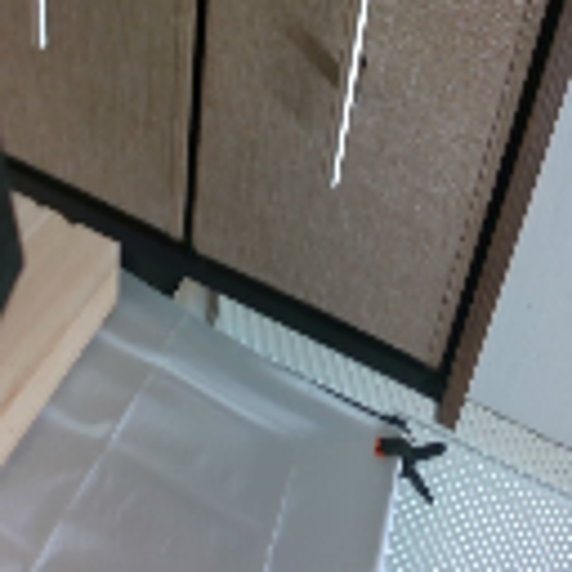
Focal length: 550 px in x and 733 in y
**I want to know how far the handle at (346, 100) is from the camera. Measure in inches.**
approx. 12.0 inches

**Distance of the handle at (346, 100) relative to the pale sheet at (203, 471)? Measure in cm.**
approx. 55.2 centimetres

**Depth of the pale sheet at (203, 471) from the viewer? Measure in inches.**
approx. 30.0 inches

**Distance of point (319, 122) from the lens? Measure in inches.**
approx. 13.9 inches

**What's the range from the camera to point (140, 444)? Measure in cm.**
approx. 76.0 centimetres

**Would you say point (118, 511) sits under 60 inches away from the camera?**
yes

